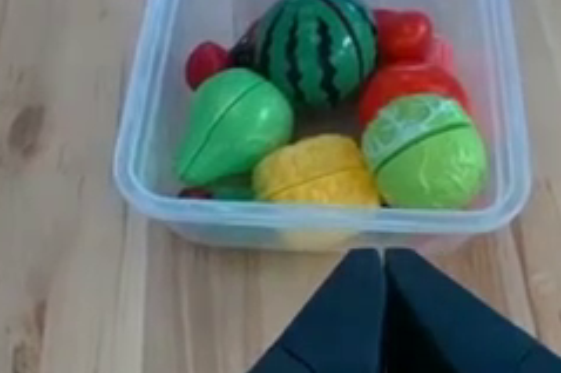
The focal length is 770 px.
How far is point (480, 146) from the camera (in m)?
0.342
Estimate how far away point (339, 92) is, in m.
0.372
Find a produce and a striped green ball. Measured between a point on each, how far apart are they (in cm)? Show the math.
Produce: pixel (320, 99), depth ~ 37.2 cm
Striped green ball: pixel (318, 41), depth ~ 36.5 cm
Offset in the image plane ~ 2.8 cm
Depth offset = 37.2 - 36.5 = 0.7 cm
Straight-line distance = sqrt(offset in the image plane**2 + depth offset**2) = sqrt(2.8**2 + 0.7**2) = 2.9 cm
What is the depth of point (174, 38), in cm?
37.5
